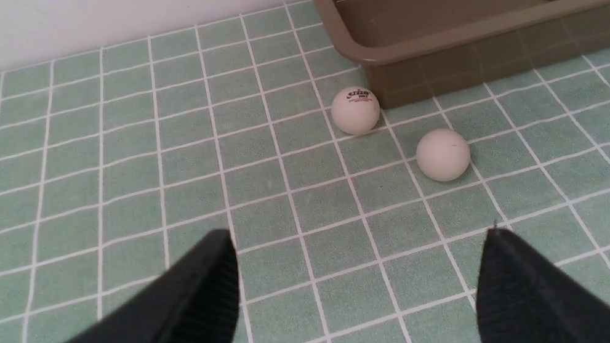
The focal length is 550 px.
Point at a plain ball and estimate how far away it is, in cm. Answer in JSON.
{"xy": [443, 148], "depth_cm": 40.4}
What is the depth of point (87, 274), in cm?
39.7
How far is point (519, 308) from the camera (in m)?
0.09
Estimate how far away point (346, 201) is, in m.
0.42
